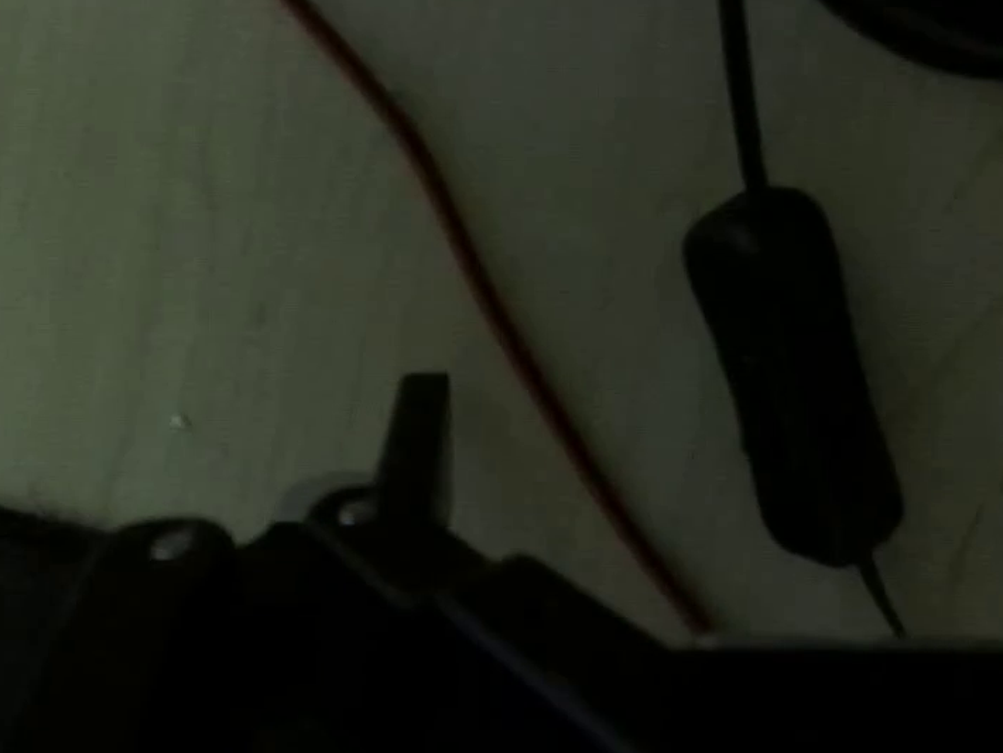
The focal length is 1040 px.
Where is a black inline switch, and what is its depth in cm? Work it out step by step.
Position in the image: (794, 375)
Opposite edges: (741, 194), (854, 563)
Size in the image = √((854 − 741)² + (563 − 194)²) = 386 px
Actual size ≈ 6.1 cm
Distance = focal length × actual size / size in the image = 1040 × 6.1 / 386 = 16.4 cm
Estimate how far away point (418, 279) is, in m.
0.16
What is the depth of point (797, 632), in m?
0.18
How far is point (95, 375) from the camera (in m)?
0.16
